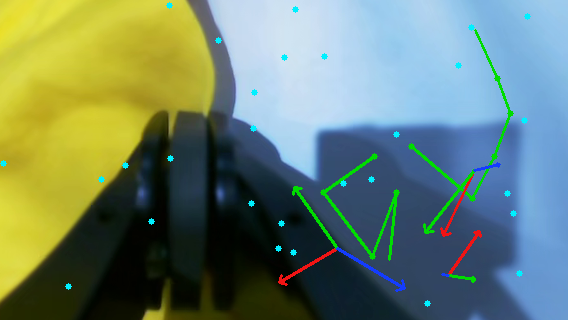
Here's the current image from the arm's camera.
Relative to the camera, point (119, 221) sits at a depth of 7.7 centimetres.
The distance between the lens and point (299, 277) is 7.0 centimetres.
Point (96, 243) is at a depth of 7.2 centimetres.
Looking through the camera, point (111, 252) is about 7.0 centimetres away.
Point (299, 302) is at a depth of 6.8 centimetres.
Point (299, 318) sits 6.8 centimetres from the camera.
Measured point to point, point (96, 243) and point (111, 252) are 0.4 centimetres apart.
